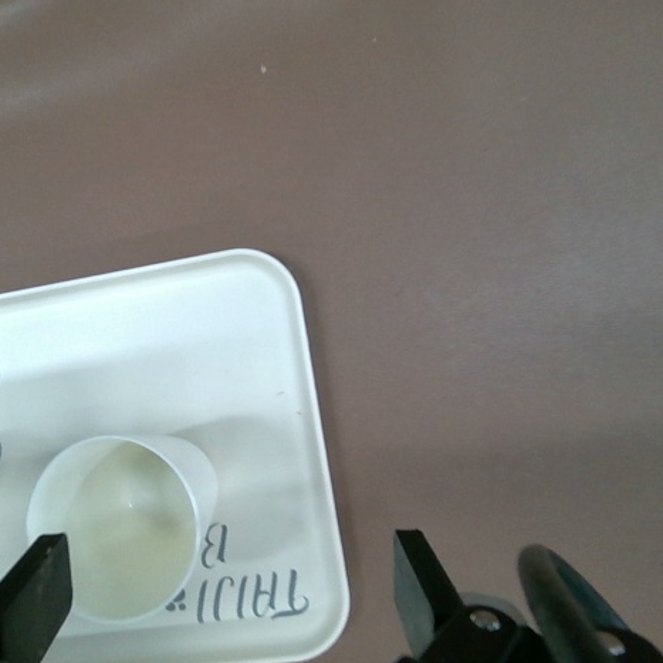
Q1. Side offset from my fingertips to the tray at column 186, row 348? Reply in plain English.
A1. From here, 3.3 centimetres to the left.

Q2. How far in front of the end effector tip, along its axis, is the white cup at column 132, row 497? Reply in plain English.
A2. Around 13.7 centimetres forward.

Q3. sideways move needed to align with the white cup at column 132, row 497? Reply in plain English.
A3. Around 6.3 centimetres to the left.

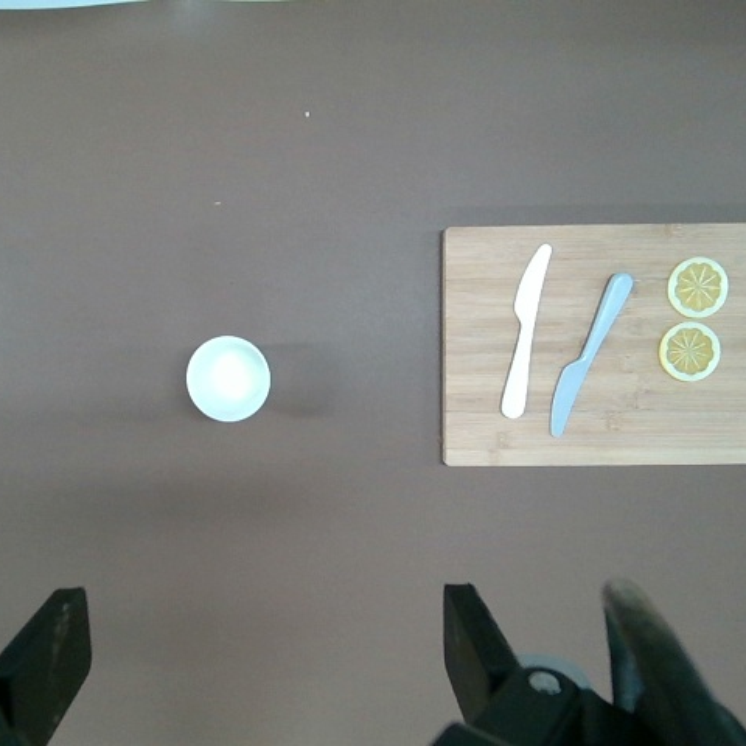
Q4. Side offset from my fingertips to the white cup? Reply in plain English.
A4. From here, 5.5 centimetres to the left.

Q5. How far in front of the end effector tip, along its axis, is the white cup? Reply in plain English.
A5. Around 38.0 centimetres forward.

